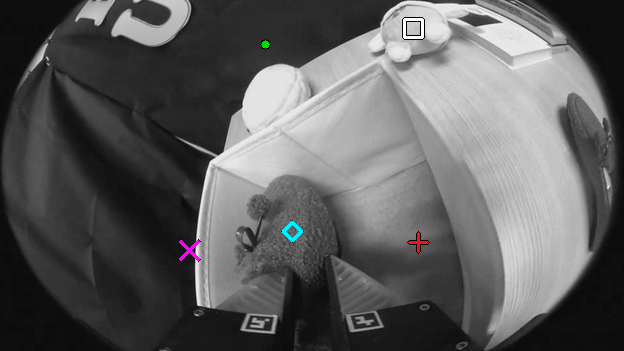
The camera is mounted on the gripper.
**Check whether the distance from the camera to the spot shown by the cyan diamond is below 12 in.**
Yes.

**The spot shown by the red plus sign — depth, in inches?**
Approximately 8.6 in.

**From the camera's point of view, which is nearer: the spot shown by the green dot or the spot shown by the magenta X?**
The spot shown by the green dot.

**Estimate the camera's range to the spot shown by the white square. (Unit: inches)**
Approximately 8.5 in.

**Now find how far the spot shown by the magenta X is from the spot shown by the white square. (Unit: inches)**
Approximately 37.9 in.

